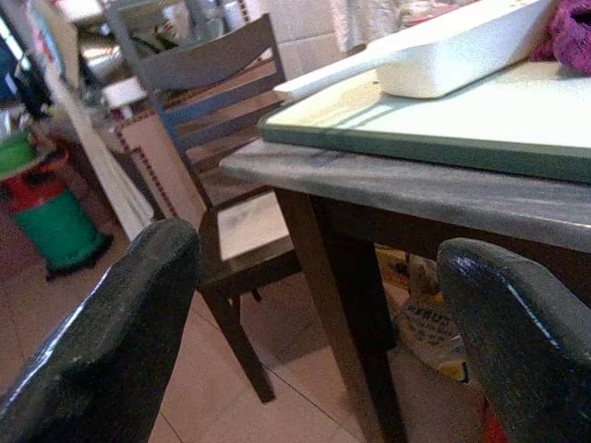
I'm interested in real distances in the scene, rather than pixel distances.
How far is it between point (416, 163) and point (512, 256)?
0.680 feet

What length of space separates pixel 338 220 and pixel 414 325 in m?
0.598

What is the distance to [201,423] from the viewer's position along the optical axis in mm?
953

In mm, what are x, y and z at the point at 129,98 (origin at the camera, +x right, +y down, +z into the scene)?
(-454, -333, 996)

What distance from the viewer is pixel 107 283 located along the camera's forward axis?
0.067 meters

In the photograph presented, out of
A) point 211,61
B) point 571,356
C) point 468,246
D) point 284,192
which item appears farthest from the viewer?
point 211,61

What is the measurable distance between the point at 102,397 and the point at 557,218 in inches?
8.37

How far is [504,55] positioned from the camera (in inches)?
12.82

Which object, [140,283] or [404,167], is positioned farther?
[404,167]

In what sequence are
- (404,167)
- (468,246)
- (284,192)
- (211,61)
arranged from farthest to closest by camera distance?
(211,61) > (284,192) > (404,167) > (468,246)

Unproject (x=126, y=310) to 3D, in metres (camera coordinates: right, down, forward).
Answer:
(-0.029, 0.015, 0.062)

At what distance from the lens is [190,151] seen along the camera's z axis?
1.040 metres

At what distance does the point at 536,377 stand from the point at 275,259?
2.379ft

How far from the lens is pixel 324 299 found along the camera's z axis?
0.515 meters

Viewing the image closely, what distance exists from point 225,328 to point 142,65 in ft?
2.239

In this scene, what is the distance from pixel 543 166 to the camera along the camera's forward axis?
8.51 inches

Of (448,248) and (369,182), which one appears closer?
(448,248)

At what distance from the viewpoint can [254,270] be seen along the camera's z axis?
78.2cm

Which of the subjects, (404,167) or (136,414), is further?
(404,167)

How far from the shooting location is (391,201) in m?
0.263

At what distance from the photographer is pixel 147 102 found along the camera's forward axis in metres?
1.042

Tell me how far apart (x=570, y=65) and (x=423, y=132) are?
13.0 cm

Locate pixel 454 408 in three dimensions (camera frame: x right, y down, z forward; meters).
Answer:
(0.348, 0.415, 0.814)
